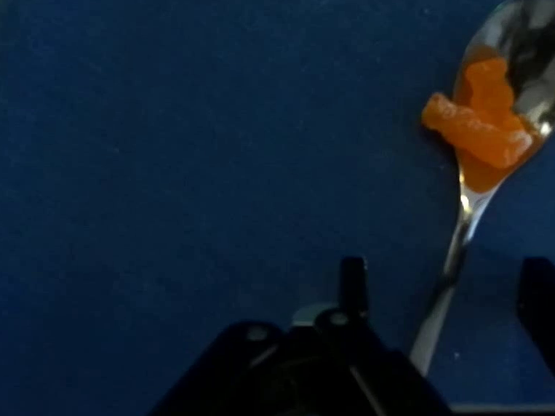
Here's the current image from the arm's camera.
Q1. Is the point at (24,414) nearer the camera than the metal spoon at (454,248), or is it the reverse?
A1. The metal spoon at (454,248)

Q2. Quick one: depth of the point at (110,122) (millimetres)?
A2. 179 mm

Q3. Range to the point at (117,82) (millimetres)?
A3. 177 mm

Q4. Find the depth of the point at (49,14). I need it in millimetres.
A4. 178 mm

